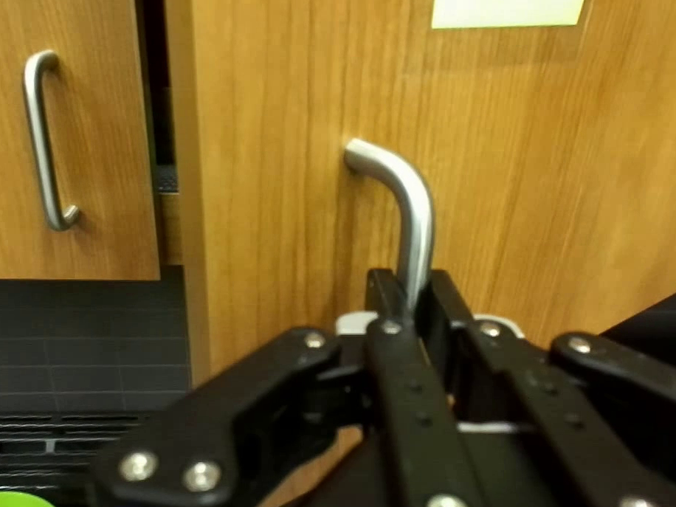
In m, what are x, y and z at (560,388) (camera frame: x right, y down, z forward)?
(0.041, 0.025, 0.101)

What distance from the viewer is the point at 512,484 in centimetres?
8.6

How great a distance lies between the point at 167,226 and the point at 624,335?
693 mm

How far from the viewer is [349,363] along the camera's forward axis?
0.401ft

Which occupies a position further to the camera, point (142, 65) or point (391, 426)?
point (142, 65)

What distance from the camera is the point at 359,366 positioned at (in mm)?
122

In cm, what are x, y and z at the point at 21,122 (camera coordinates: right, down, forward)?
(-18.5, -7.6, 30.8)

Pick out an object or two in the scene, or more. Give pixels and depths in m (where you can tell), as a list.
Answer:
- similar handle [39, 139]: 0.283 m
- wooden cabinet door [543, 171]
- curved metal handle [417, 214]
- pale yellow note [507, 4]

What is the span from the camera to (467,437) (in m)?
0.095

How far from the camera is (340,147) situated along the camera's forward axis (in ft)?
0.581

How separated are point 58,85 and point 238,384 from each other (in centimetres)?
26.9

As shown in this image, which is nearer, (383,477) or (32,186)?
(383,477)

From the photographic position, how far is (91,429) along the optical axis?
0.765 metres

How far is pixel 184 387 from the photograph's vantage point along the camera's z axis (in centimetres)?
77.6

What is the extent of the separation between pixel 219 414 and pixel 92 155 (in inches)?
10.77

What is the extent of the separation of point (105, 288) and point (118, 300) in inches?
0.92

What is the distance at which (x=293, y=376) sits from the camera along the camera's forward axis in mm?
108

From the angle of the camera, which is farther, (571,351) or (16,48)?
(16,48)
